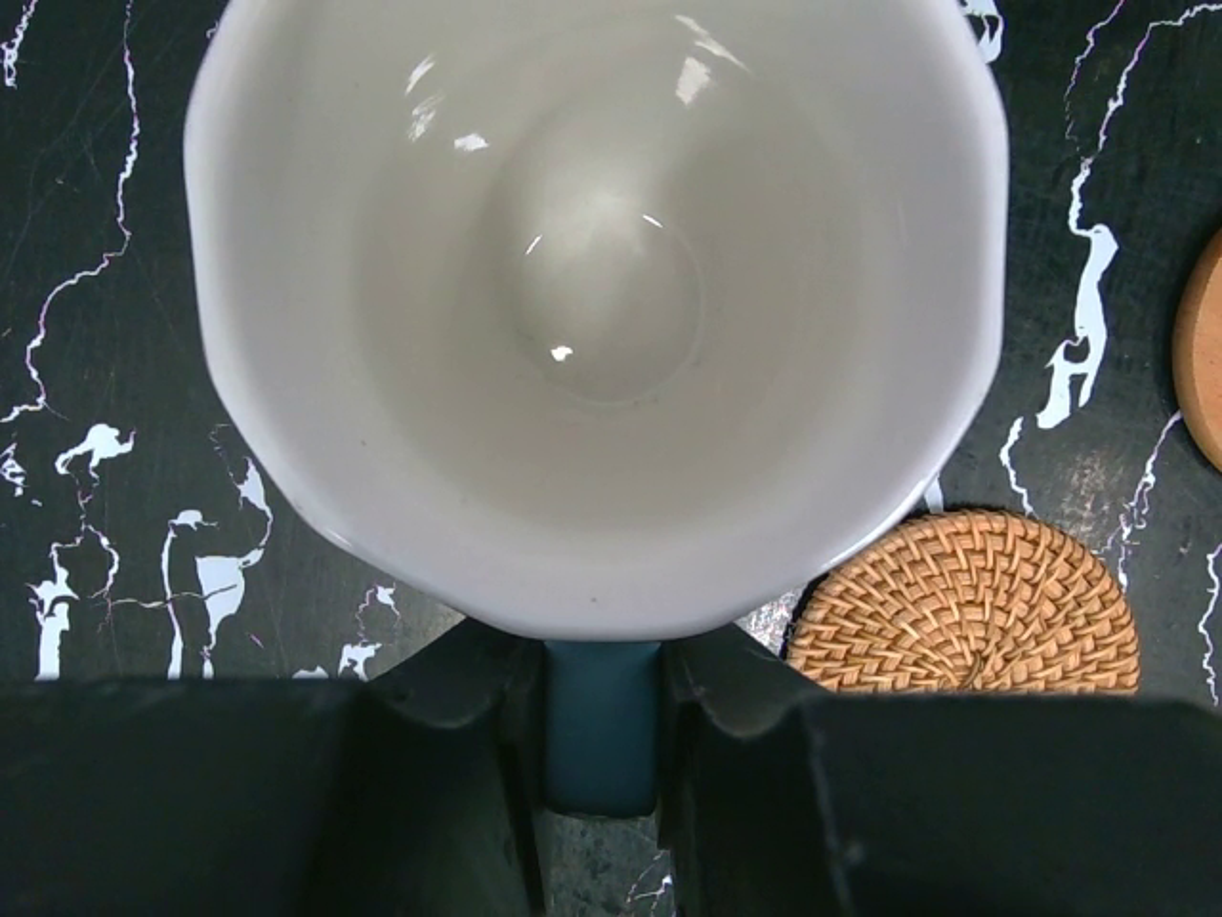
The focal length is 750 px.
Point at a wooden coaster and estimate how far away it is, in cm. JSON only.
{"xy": [1186, 358], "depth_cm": 18.6}
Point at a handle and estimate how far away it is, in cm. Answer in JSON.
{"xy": [600, 753], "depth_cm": 9.7}
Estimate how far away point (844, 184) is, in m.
0.086
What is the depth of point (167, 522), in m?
0.201
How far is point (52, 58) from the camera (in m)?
0.181
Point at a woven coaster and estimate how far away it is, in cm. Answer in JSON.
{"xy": [965, 600], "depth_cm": 19.8}
